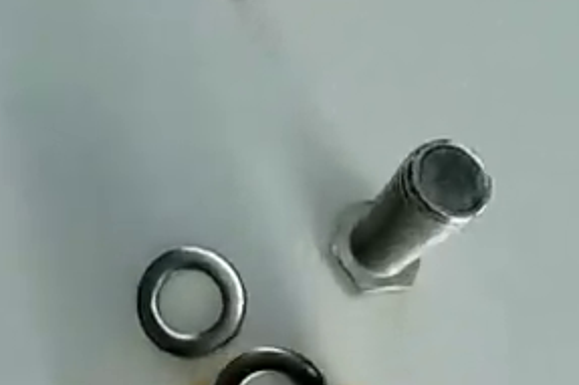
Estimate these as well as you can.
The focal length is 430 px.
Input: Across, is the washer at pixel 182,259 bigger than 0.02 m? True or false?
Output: true
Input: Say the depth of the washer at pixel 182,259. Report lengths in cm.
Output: 13.9 cm
